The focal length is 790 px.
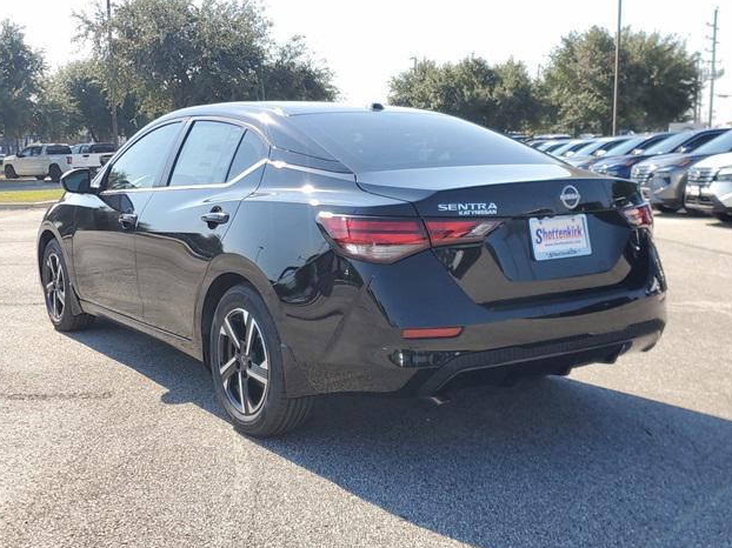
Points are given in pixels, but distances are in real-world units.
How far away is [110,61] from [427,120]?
3390 cm

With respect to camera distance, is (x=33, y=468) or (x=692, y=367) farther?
(x=692, y=367)

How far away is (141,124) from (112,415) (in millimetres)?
58813

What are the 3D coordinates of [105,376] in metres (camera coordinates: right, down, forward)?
(-1.65, 0.65, 4.97)

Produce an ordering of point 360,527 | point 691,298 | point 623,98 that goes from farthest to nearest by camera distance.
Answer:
point 623,98, point 691,298, point 360,527

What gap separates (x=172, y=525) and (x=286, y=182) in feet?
5.28

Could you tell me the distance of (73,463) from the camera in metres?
3.59

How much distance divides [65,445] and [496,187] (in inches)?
94.5

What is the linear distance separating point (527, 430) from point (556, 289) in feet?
3.00

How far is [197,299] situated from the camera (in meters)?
4.15

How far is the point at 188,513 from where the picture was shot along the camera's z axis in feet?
10.2

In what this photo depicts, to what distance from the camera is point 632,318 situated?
365 centimetres

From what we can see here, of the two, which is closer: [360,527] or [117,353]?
[360,527]

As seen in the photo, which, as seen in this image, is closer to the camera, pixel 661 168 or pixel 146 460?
pixel 146 460

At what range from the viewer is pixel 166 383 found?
15.8ft

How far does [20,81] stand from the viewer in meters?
43.2

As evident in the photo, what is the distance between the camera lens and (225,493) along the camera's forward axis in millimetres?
3286

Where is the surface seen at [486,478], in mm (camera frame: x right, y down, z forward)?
(526, 890, 3424)

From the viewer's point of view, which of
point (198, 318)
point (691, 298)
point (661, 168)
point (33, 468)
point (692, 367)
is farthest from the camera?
point (661, 168)

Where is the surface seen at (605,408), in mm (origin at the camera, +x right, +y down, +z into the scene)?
(1313, 739, 4312)

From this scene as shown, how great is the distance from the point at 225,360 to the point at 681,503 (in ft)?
7.37

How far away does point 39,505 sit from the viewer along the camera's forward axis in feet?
10.4

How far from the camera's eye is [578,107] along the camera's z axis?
45.2m
